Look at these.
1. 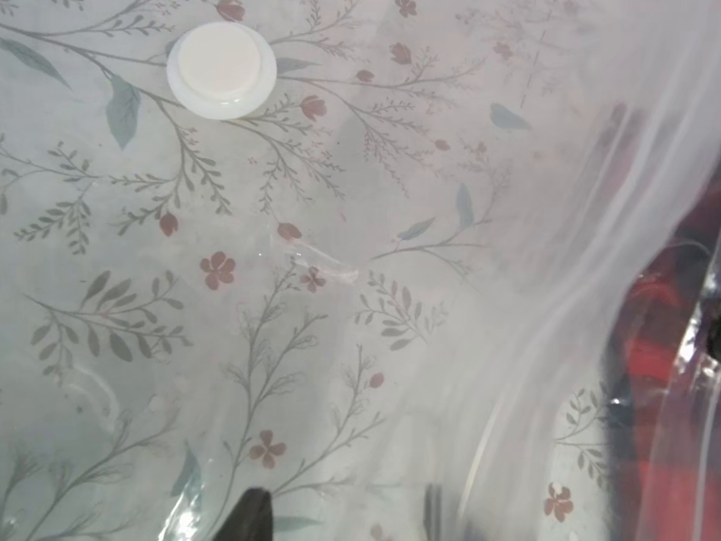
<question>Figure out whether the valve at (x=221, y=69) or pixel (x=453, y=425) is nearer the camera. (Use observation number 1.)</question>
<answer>pixel (x=453, y=425)</answer>
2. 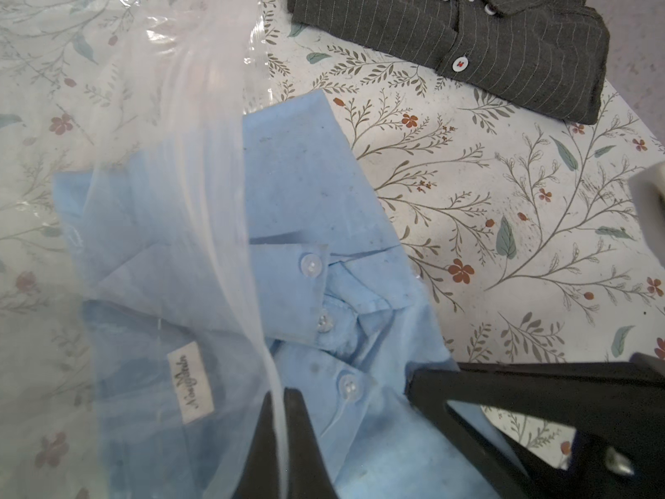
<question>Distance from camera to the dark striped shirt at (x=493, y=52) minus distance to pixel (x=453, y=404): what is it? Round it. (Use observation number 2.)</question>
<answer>6 inches</answer>
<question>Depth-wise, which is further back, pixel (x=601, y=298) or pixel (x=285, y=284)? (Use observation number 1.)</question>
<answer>pixel (x=601, y=298)</answer>
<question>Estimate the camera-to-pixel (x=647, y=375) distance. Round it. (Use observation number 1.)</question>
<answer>9 inches</answer>
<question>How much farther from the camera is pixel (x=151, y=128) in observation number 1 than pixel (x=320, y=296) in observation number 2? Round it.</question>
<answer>3 inches</answer>
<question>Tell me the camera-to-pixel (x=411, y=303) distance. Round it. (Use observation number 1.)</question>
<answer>8 inches</answer>
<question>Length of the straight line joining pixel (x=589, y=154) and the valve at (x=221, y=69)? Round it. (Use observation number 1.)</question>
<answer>9 inches</answer>
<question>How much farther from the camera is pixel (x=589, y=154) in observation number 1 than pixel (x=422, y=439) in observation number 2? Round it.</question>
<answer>5 inches</answer>
